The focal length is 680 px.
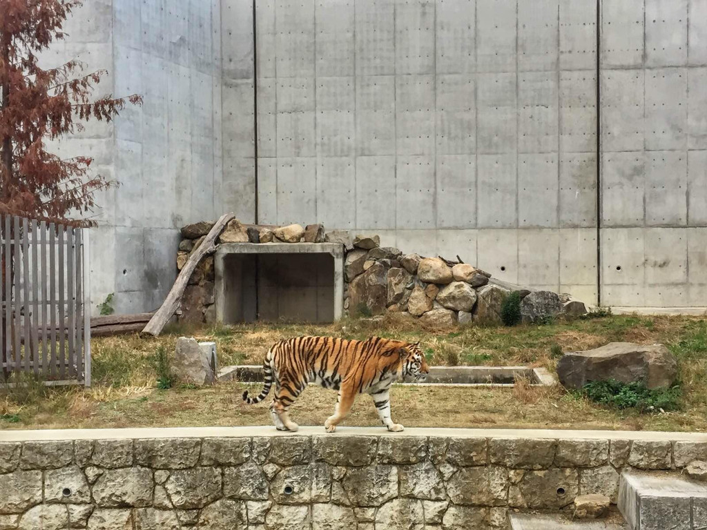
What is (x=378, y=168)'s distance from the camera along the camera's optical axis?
17.8 m

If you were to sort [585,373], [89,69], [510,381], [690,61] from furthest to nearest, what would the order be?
[690,61]
[89,69]
[510,381]
[585,373]

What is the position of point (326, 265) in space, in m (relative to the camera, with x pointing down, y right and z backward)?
(0.01, -0.73, -18.31)

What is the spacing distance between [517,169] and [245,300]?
25.8ft

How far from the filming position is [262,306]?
60.2ft

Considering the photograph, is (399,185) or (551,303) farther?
(399,185)

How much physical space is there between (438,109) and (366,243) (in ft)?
13.7

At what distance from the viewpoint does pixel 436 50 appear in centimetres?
1755

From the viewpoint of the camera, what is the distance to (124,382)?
351 inches

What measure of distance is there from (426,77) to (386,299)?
601cm

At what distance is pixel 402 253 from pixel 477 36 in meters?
6.01

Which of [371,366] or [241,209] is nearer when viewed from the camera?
[371,366]

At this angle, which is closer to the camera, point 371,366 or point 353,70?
point 371,366

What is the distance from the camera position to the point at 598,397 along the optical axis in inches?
313

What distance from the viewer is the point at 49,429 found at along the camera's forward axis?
22.0ft

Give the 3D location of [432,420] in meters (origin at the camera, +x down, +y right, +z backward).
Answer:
(1.64, 0.83, -7.20)

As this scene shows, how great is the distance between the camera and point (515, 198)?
17359 millimetres

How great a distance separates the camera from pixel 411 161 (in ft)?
58.0

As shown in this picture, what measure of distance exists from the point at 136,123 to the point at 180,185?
1.96 m

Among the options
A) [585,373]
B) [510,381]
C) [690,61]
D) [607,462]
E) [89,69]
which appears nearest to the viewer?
[607,462]

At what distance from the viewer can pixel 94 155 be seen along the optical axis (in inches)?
568

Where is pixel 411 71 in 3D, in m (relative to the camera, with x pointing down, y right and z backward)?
(-4.99, 1.50, -17.64)

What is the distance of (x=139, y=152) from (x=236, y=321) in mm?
4722
